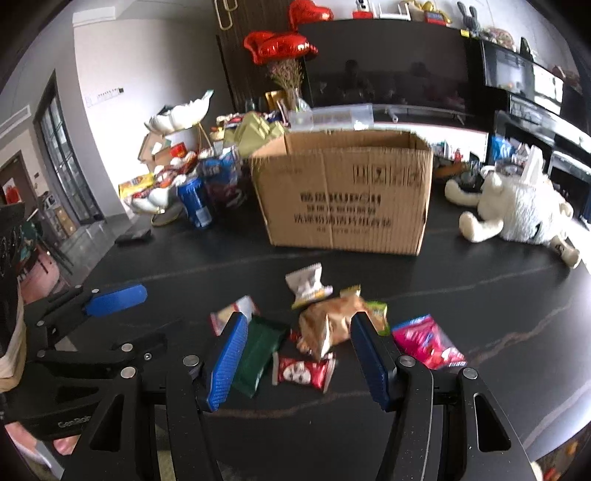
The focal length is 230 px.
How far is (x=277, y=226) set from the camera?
340 mm

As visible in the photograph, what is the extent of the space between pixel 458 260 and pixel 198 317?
0.39 meters

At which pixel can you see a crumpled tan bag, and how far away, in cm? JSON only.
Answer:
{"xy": [324, 325], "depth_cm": 20.8}

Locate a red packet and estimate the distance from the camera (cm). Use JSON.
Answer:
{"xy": [302, 372], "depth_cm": 19.8}

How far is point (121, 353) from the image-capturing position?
0.271 ft

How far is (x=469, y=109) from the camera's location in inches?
41.49

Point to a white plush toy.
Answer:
(517,211)

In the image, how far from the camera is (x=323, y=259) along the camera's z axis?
33.4 centimetres

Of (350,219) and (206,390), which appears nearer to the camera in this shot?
(206,390)

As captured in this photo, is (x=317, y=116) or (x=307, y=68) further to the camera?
(x=307, y=68)

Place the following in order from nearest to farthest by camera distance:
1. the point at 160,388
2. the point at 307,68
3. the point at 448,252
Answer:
the point at 160,388
the point at 448,252
the point at 307,68

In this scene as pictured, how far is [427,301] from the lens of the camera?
24.5cm

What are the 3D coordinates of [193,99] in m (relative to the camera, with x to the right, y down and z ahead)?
(-1.440, -2.121, 2.329)

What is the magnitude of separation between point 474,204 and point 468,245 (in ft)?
0.44

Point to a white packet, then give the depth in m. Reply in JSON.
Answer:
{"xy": [307, 284], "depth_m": 0.268}

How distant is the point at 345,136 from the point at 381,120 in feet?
3.60

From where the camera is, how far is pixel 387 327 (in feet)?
0.73

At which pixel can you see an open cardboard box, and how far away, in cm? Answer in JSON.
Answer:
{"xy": [343, 196], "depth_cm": 27.3}

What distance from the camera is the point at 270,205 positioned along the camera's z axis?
1.036 feet

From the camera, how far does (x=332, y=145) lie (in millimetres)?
365

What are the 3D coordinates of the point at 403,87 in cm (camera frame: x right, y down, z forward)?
(72.8, -115.8, 114.1)

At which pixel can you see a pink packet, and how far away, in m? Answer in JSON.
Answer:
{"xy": [425, 342], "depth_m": 0.184}

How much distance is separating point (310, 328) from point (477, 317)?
209mm
